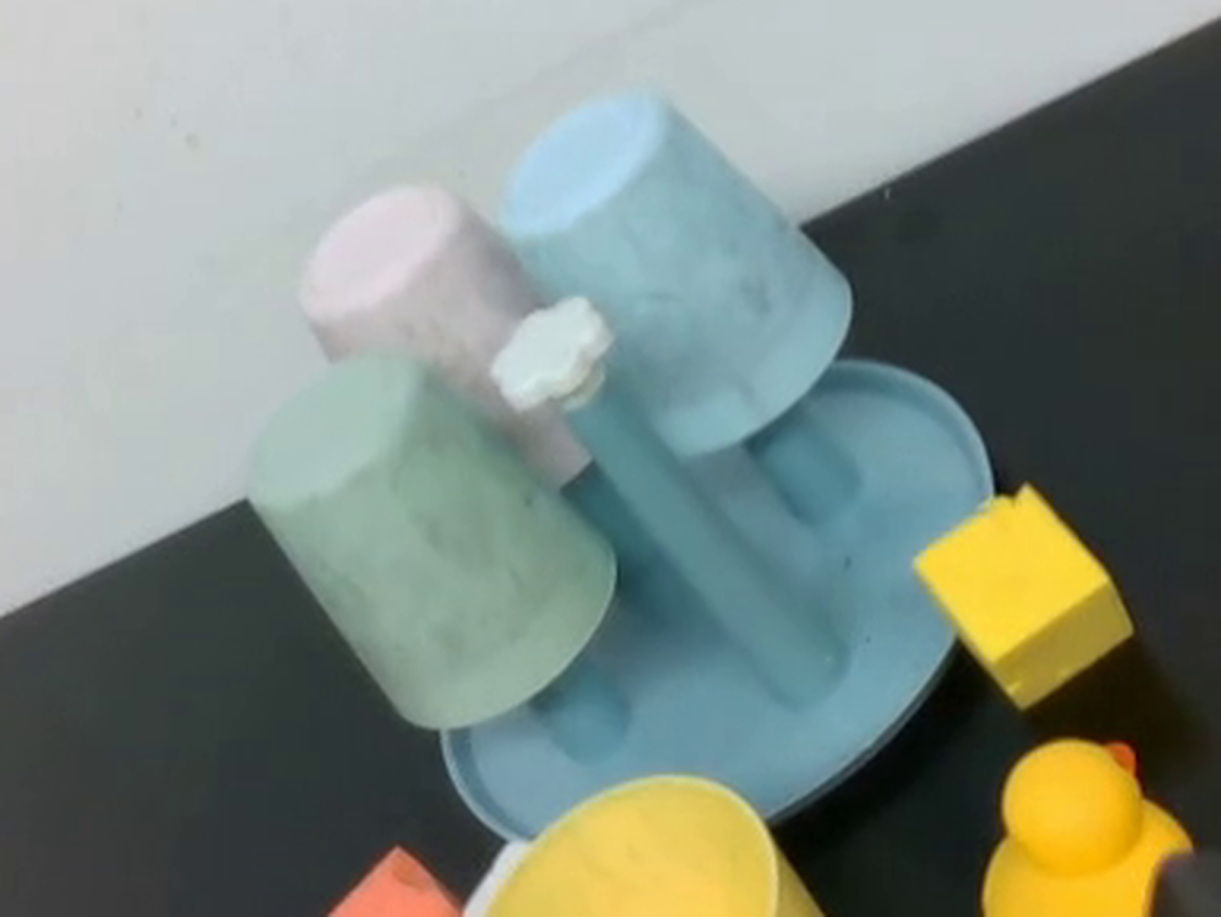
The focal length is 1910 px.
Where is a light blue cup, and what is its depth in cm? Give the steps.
Pixel: (631, 213)
Edge pixels: (554, 128), (795, 404)
Size in the image = √((795 - 554)² + (404 - 128)²) = 366 px
Real size ≈ 8.6 cm
Depth = focal length × real size / size in the image = 1910 × 8.6 / 366 = 44.9 cm
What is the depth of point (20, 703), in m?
0.647
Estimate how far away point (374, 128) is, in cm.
56.4
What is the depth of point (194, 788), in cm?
55.5
